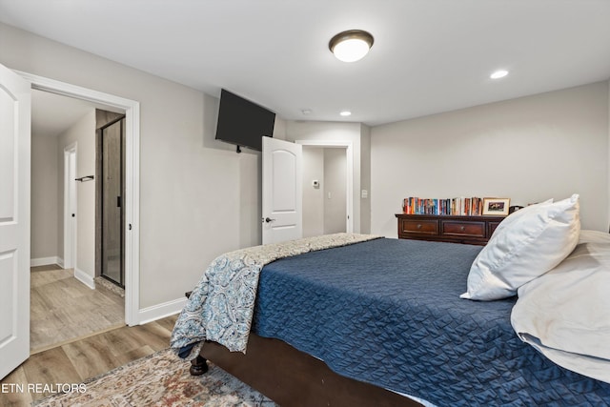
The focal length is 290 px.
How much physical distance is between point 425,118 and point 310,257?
11.0 ft

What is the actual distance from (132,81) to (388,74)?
2.39 m

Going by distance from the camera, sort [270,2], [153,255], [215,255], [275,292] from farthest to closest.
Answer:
1. [215,255]
2. [153,255]
3. [270,2]
4. [275,292]

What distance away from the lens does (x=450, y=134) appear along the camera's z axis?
13.1ft

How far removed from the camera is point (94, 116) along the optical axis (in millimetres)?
3980

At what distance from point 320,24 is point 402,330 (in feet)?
6.44

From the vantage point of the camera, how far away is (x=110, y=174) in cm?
386

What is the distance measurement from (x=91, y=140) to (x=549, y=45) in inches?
206

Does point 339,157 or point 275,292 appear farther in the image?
point 339,157

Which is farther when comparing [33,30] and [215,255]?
[215,255]

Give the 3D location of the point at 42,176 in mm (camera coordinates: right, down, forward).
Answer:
(-4721, -480, 5270)

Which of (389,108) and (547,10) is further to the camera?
(389,108)

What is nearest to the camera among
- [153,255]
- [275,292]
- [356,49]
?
[275,292]

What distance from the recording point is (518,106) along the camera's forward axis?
3.49m

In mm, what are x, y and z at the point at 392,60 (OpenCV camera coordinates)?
(756, -1239, 2539)

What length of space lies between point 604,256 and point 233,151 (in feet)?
10.9

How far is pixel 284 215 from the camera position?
402 centimetres

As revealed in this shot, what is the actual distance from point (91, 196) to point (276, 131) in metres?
2.71

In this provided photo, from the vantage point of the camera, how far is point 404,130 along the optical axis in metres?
4.41

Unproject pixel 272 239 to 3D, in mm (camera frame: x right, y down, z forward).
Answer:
(-428, 472, 3818)

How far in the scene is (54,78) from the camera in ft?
7.28

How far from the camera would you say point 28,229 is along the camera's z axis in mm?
2059

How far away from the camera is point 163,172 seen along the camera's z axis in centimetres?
289
